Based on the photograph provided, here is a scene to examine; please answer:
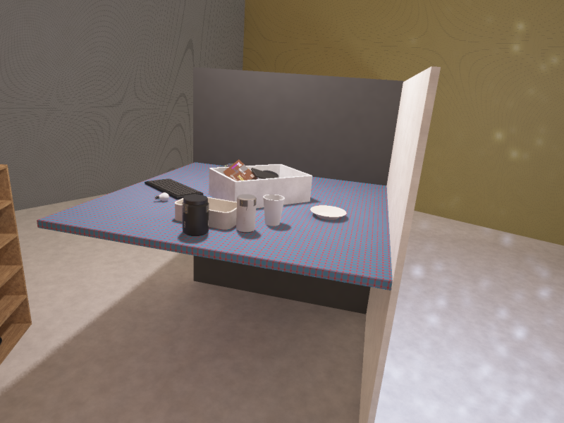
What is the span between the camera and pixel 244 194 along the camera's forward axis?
1.316m

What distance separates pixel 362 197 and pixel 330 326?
0.847 meters

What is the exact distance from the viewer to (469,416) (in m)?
1.682

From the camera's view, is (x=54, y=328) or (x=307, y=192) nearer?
(x=307, y=192)

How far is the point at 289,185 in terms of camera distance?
64.66 inches

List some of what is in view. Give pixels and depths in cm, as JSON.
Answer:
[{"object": "keyboard", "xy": [172, 188], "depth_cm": 171.5}, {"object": "phone", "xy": [263, 174], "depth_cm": 162.1}, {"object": "jar", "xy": [195, 215], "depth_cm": 122.3}, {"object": "cup", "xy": [273, 209], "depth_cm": 136.6}]

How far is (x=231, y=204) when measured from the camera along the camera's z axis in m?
1.438

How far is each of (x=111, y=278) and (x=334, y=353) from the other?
1.579m

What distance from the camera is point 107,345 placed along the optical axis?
195.2 cm

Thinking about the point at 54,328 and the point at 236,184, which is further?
the point at 54,328

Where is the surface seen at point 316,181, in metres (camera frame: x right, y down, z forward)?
(0.190, -0.166, 2.119)

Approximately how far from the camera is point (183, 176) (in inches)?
79.23

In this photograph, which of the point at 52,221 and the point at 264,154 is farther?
the point at 264,154

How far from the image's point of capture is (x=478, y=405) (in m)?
1.744

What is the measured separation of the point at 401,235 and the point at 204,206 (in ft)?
2.014

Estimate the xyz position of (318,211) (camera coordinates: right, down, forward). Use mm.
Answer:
(149, 1, 1571)

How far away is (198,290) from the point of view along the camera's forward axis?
252.7 cm

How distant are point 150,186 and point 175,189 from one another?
158 millimetres
